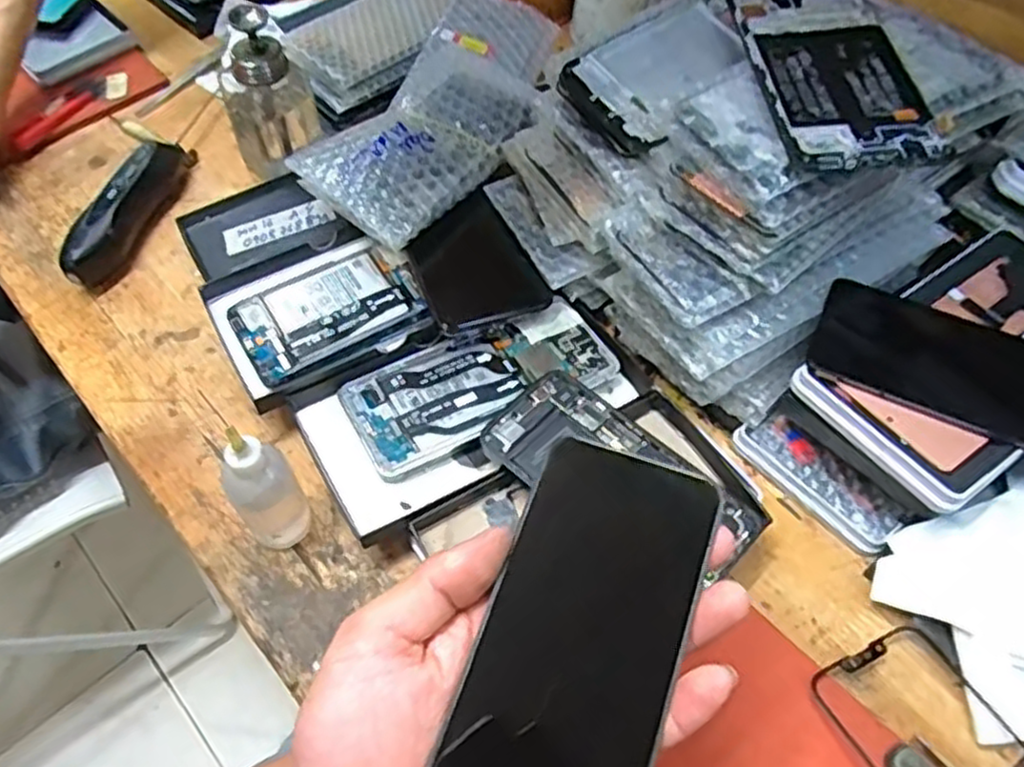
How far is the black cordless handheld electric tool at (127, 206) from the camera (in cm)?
56.3
